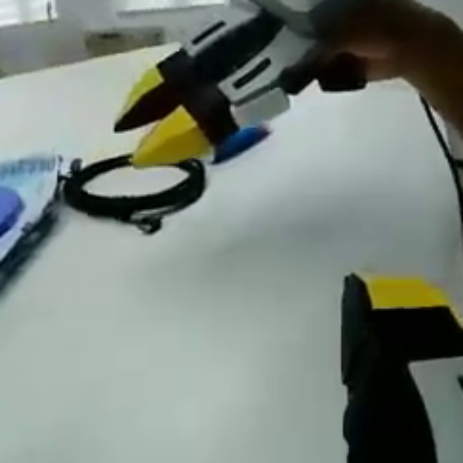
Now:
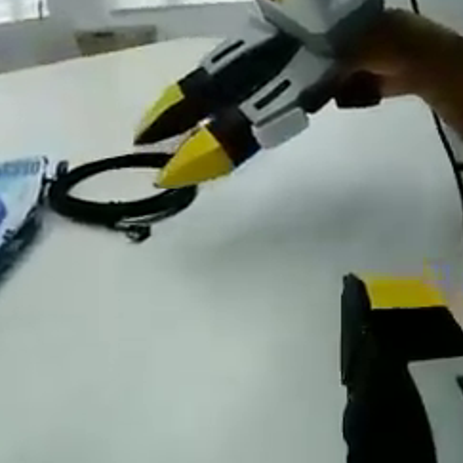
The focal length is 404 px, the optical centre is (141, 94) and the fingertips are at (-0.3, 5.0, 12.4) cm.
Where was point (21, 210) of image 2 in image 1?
[39, 204]
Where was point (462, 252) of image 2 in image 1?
[459, 248]
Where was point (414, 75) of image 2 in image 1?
[400, 57]
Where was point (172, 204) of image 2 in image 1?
[181, 199]
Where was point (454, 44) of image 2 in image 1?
[440, 25]
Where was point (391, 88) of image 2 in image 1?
[377, 71]
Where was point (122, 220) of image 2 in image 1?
[135, 213]
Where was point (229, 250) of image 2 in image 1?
[235, 248]
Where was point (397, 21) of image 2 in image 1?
[383, 2]
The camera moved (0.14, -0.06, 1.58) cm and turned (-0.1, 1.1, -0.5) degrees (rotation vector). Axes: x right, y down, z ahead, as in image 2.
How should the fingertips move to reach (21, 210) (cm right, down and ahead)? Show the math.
In image 1: (39, 204)
Lens distortion: too large to triangulate
Estimated depth ≈ 27.8 cm
Right of the camera ≈ -8.7 cm
Down from the camera ≈ 8.5 cm
Offset = (right, down, depth) - fingertips = (-8.7, 8.5, 27.8) - (-0.3, 5.0, 12.4) = (-8.4, 3.5, 15.4) cm
Between the fingers? no
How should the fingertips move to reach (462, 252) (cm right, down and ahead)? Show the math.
In image 1: (459, 248)
Lens distortion: too large to triangulate
Estimated depth ≈ 17.9 cm
Right of the camera ≈ 20.2 cm
Down from the camera ≈ 9.9 cm
Offset = (right, down, depth) - fingertips = (20.2, 9.9, 17.9) - (-0.3, 5.0, 12.4) = (20.5, 4.9, 5.5) cm
Between the fingers? no
